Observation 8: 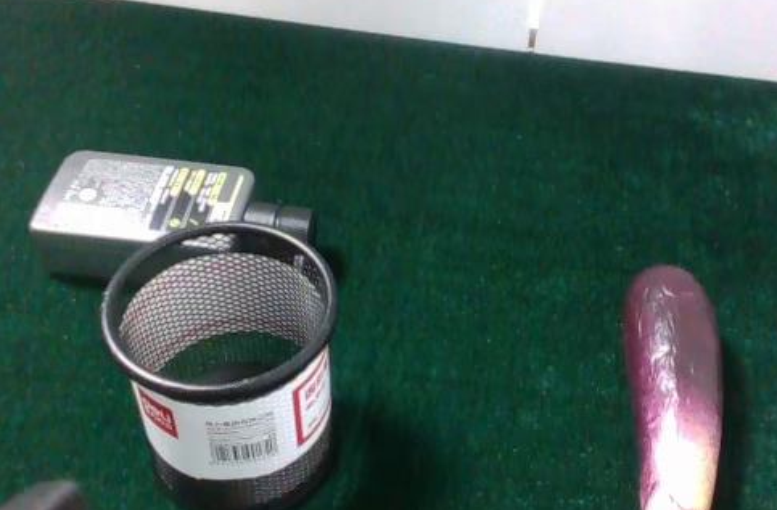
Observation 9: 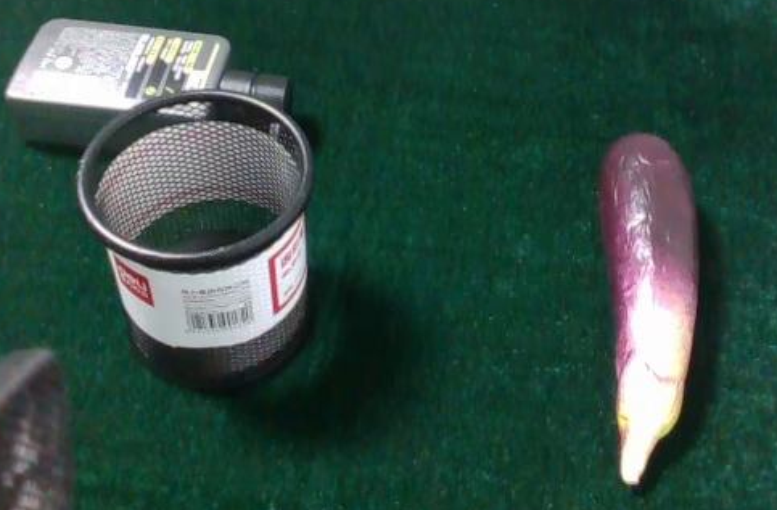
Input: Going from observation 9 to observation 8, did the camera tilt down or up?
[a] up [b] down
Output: a
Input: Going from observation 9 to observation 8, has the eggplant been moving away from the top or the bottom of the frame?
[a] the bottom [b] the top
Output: b
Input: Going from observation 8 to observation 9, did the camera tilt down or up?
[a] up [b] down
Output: b
